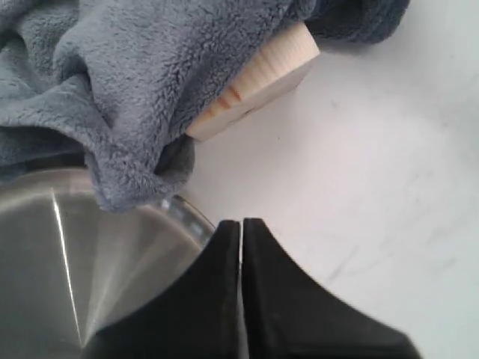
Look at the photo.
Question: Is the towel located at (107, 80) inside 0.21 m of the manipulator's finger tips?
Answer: Yes.

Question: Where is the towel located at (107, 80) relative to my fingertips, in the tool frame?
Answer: 0.061 m left, then 0.048 m up, then 0.069 m forward.

